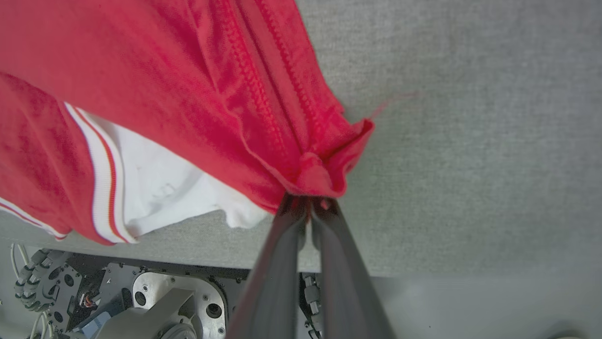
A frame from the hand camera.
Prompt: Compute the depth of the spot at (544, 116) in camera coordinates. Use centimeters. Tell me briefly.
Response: Looking through the camera, the spot at (544, 116) is about 9.8 centimeters away.

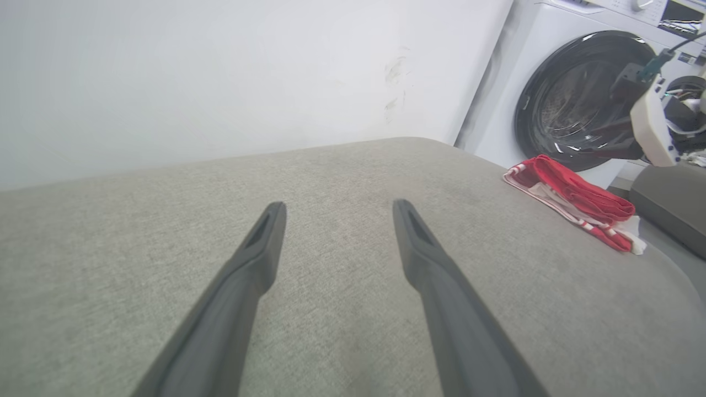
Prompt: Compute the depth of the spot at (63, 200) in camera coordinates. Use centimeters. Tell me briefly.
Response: Looking through the camera, the spot at (63, 200) is about 20.4 centimeters away.

